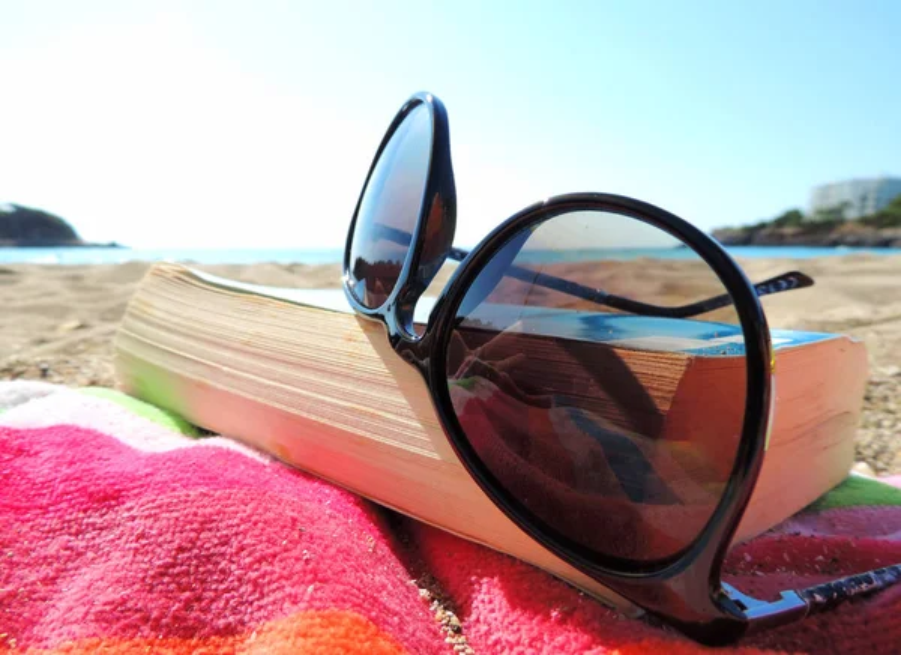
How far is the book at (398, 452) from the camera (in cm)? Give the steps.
Edge pixels: (117, 381), (852, 462)
True span ≈ 14.8 cm
Span in pixels = sqrt((852 - 117)^2 + (462 - 381)^2) = 739 px
Focal length ≈ 620 px
Distance from the camera = focal length * true span / span in pixels = 620 * 14.8 / 739 = 12.4 cm
